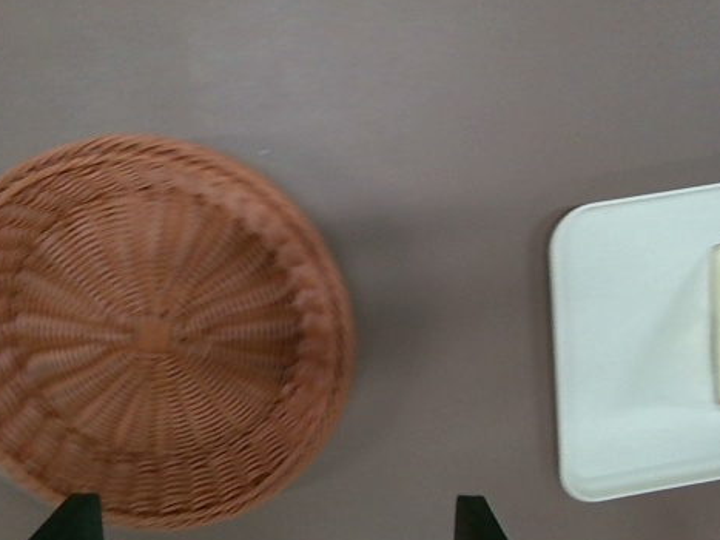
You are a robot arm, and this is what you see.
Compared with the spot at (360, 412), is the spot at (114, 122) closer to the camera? Yes
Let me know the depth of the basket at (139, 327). 44.8 cm
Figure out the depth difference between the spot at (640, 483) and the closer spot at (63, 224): 11.2 cm
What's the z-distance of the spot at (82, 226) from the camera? 42.8 cm
